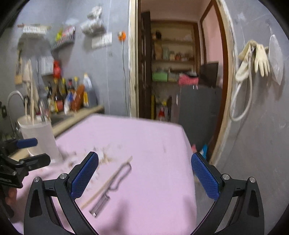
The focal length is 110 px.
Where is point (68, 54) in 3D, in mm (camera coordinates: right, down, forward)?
(-663, -590, 692)

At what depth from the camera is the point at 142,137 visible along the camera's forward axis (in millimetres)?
377

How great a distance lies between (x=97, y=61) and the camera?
68.3 cm

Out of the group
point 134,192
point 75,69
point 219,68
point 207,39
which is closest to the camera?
point 134,192

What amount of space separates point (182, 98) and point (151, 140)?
2.565 feet

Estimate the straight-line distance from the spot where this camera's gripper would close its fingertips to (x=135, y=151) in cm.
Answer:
19.0

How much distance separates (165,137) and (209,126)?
3.140 ft

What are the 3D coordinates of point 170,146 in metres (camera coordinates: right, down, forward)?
(0.082, 0.079, 0.325)

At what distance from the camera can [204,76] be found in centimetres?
115.0

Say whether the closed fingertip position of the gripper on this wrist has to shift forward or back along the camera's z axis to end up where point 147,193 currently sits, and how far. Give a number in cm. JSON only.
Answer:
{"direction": "forward", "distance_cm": 5.3}

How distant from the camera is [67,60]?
0.712 meters

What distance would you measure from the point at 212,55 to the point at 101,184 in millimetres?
1660

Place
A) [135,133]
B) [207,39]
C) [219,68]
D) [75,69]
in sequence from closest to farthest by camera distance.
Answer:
[135,133], [75,69], [219,68], [207,39]

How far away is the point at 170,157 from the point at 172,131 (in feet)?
0.520

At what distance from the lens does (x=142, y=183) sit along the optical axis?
206mm

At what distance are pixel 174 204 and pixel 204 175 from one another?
13.0 cm

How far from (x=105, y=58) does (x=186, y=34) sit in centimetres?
172.8

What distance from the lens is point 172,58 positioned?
1663 millimetres

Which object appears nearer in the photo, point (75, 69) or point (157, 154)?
point (157, 154)

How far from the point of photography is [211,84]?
3.287 feet

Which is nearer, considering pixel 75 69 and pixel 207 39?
pixel 75 69

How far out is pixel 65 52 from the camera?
27.08 inches

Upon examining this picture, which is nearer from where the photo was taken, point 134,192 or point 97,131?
point 134,192

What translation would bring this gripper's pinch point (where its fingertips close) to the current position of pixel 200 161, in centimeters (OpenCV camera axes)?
(5.1, 0.0, -4.3)

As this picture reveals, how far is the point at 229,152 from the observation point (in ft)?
2.320

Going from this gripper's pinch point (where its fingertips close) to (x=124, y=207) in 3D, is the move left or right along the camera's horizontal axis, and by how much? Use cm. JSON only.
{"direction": "left", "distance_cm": 3.4}

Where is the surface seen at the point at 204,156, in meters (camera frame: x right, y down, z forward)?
(0.621, 0.367, 0.964)
